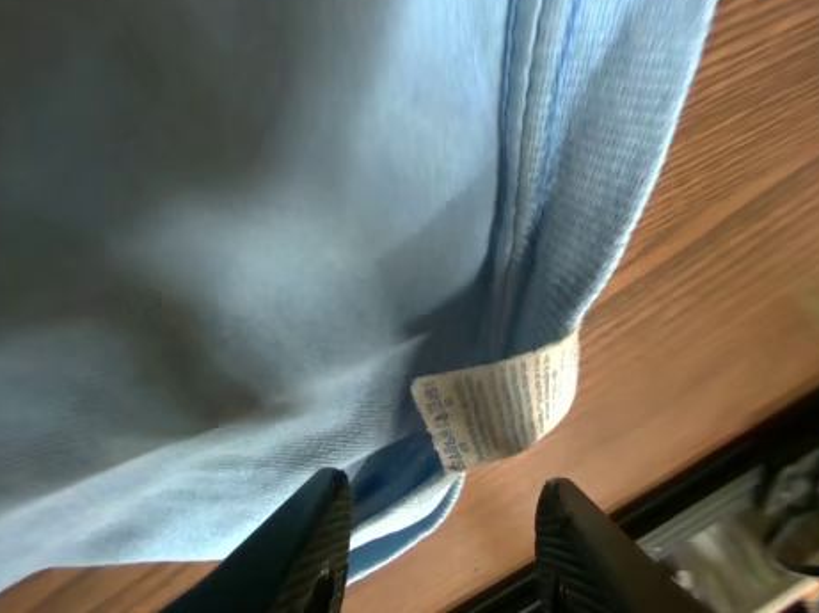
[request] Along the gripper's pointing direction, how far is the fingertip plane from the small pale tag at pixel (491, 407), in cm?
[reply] 5.1 centimeters
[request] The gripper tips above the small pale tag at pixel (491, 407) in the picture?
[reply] no
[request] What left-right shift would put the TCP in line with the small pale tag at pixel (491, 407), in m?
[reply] 0.012 meters to the right
